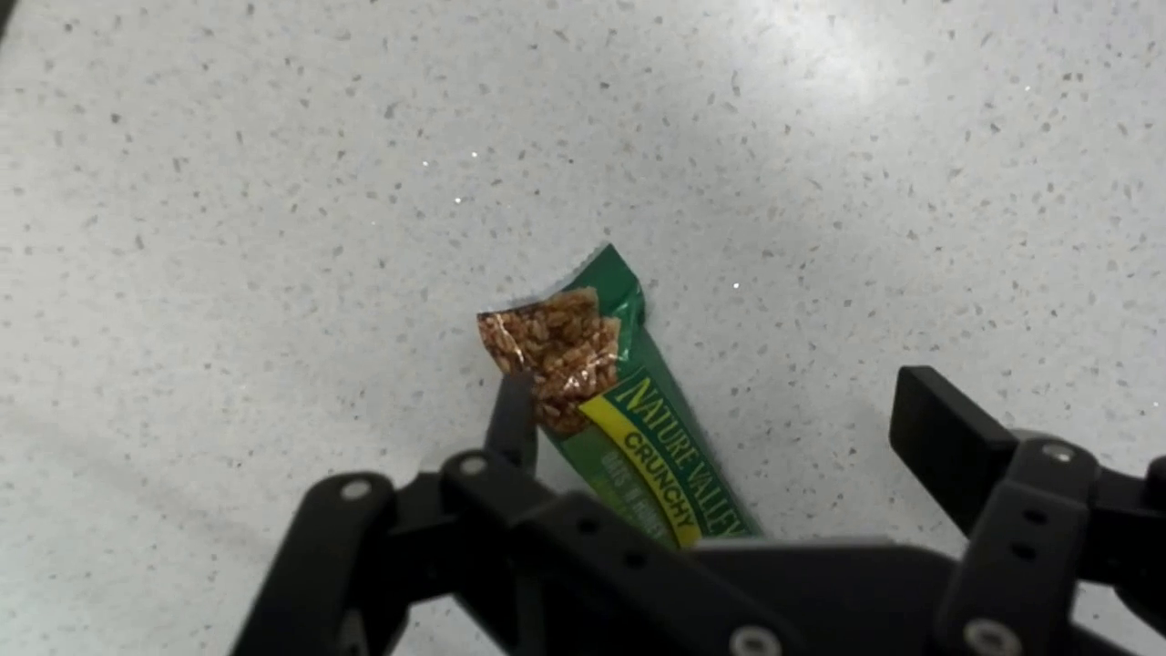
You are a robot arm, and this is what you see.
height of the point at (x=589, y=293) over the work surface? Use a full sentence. Measured up from the work surface, the point at (x=589, y=293) is at 1.6 cm.
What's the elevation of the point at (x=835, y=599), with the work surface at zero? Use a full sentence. Relative to the work surface, the height of the point at (x=835, y=599) is 13.4 cm.
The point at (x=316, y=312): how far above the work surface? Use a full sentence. The point at (x=316, y=312) is 0.0 cm above the work surface.
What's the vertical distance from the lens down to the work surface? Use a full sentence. The lens's height over the work surface is 20.8 cm.
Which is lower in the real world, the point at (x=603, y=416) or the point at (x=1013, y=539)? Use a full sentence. Of the point at (x=603, y=416) and the point at (x=1013, y=539), the point at (x=603, y=416) is lower.
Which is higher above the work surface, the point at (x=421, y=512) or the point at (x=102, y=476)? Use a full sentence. Of the point at (x=421, y=512) and the point at (x=102, y=476), the point at (x=421, y=512) is higher.
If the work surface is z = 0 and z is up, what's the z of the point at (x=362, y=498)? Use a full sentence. The point at (x=362, y=498) is 11.4 cm above the work surface.
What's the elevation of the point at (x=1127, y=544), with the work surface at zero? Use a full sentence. Measured up from the work surface, the point at (x=1127, y=544) is at 11.3 cm.
